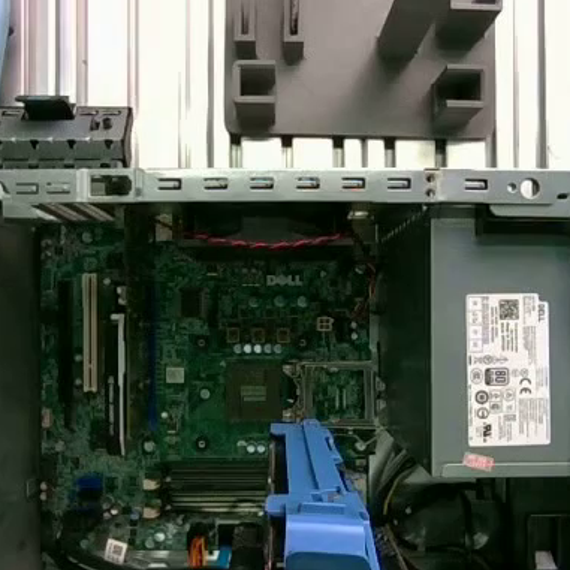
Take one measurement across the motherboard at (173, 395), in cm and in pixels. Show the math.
Physical span ≈ 24.4 cm
Edges: (42, 396), (375, 394)
Span in the image = sqrt((375 - 42)^2 + (396 - 394)^2) = 333 px
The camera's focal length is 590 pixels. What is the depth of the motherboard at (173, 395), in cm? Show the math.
Distance = focal length * physical span / span in the image = 590 * 24.4 / 333 = 43.2 cm
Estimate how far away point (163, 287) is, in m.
0.44
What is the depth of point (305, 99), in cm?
44.7
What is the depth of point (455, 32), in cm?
43.9
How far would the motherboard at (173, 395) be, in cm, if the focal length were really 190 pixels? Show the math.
Distance = focal length * physical span / span in the image = 190 * 24.4 / 333 = 13.9 cm
